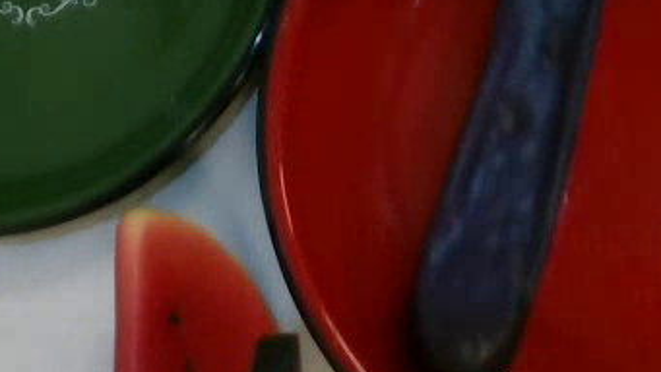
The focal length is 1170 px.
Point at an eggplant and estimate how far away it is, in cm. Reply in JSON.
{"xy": [489, 235], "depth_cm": 34.2}
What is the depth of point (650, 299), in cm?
36.5
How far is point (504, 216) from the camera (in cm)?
34.3
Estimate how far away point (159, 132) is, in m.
0.393
